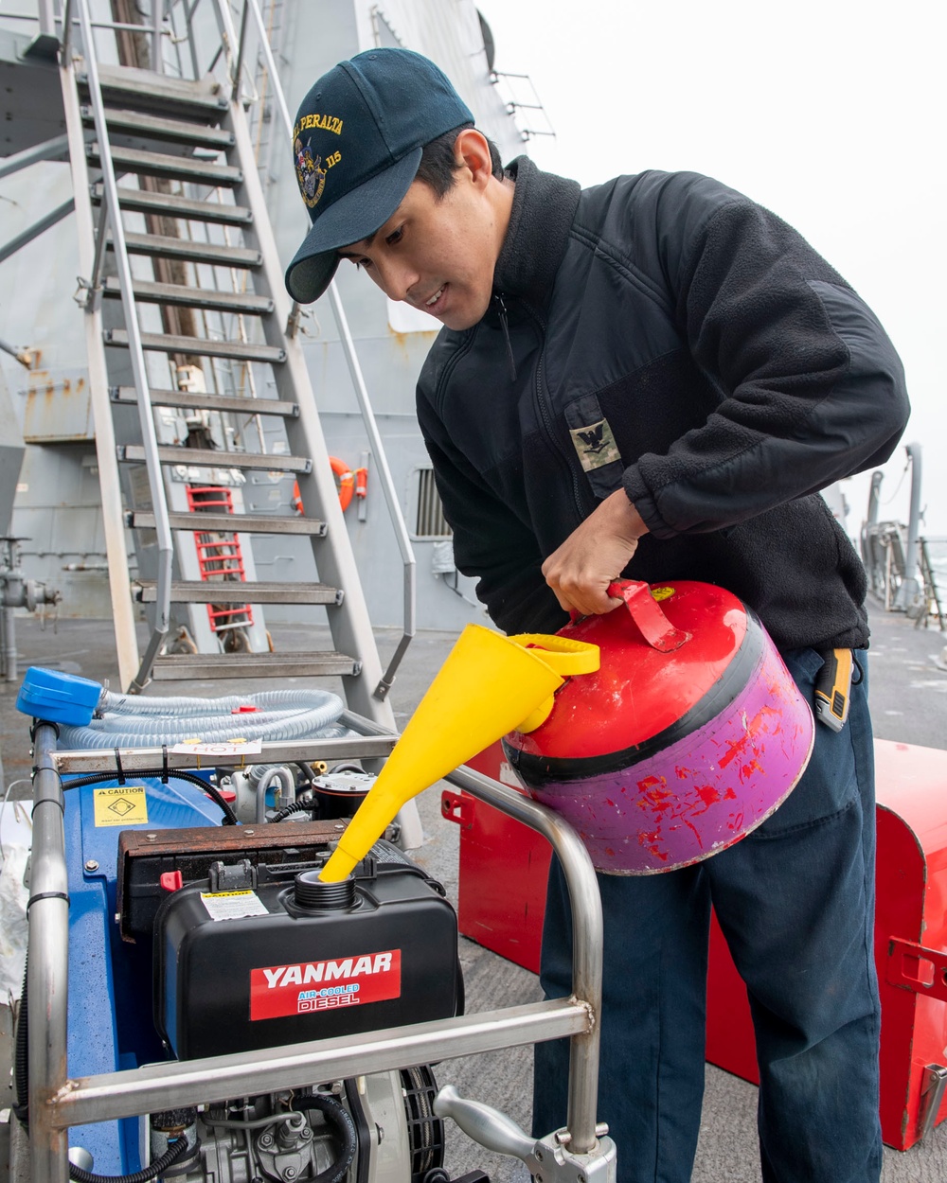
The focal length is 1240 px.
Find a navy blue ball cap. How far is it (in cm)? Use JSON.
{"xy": [363, 152], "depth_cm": 117.1}
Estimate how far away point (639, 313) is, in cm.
123.0
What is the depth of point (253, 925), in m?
1.061
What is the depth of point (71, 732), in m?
1.580
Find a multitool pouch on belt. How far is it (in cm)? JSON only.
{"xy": [833, 689], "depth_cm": 125.8}
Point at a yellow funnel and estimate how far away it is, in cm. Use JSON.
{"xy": [464, 722], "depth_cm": 105.2}
